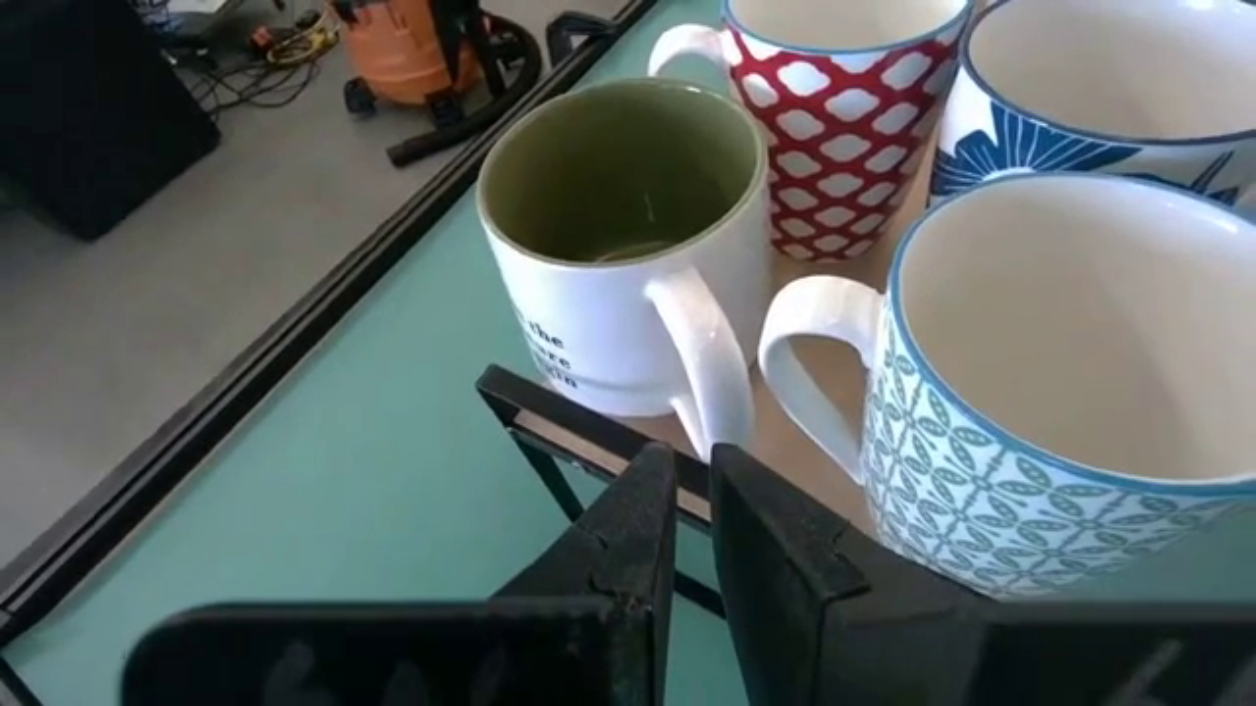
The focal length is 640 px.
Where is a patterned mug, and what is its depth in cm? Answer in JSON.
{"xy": [838, 67], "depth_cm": 19.3}
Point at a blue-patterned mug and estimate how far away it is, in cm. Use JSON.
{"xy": [1052, 340], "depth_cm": 16.6}
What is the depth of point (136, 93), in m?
2.059
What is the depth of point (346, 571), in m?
0.389
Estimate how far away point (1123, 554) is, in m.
0.129
